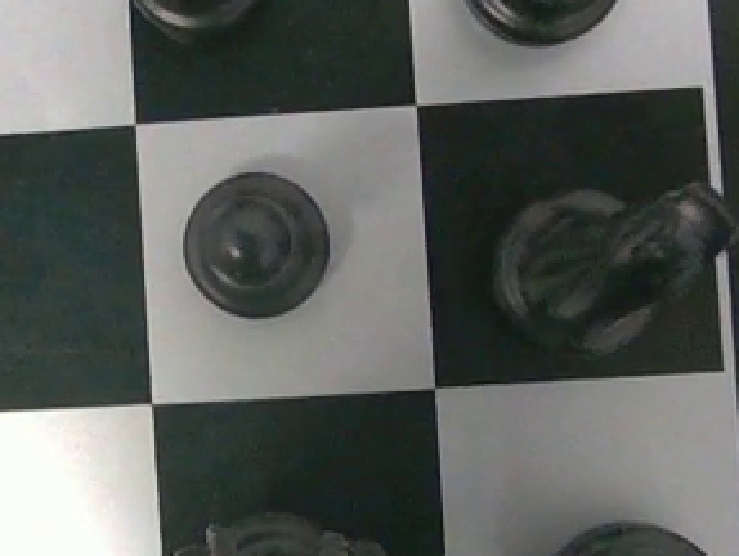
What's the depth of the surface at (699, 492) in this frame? ~11.5 cm
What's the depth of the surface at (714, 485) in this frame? ~11.5 cm
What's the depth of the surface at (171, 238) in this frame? ~11.2 cm
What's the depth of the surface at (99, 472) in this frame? ~11.1 cm
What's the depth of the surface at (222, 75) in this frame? ~11.2 cm
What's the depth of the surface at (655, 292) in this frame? ~8.9 cm
